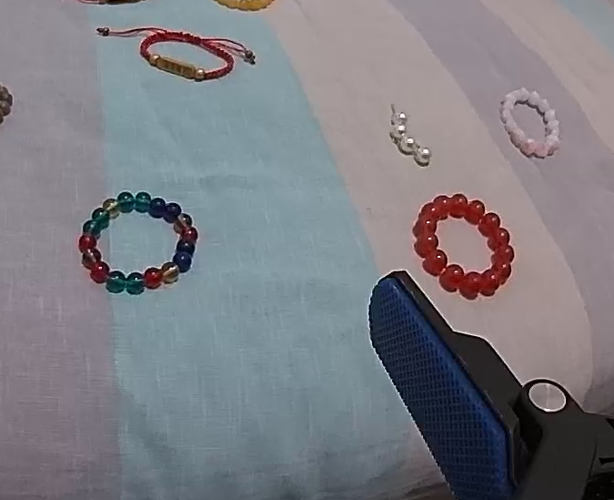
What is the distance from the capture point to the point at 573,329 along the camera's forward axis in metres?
0.341

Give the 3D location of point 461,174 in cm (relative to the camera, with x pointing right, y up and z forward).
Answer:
(11.3, 4.9, 39.2)

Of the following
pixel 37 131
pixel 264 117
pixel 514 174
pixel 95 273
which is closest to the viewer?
pixel 95 273

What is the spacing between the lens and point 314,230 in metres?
0.328

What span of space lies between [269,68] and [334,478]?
291 millimetres

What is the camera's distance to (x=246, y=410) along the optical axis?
259 millimetres

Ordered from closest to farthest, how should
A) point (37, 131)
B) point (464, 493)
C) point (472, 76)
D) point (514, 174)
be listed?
point (464, 493), point (37, 131), point (514, 174), point (472, 76)

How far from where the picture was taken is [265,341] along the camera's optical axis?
0.919 feet

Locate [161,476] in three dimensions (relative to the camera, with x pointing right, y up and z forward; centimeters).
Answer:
(-5.9, -10.5, 23.6)

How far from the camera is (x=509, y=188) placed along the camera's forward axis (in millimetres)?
398

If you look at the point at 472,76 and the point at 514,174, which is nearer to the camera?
the point at 514,174

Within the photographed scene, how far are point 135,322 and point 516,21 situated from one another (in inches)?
21.44

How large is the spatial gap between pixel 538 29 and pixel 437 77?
0.231 m

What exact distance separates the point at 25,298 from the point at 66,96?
15.6cm

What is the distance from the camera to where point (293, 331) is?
0.287m

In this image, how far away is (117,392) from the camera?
24.3 cm

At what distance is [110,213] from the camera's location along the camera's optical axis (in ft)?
0.964

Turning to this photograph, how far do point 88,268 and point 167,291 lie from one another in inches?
1.68

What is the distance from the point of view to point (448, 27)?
52.6 cm

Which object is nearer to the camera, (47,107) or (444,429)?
(444,429)

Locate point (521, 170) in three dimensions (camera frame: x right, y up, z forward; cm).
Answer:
(17.1, 5.2, 41.6)

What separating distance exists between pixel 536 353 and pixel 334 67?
264 millimetres
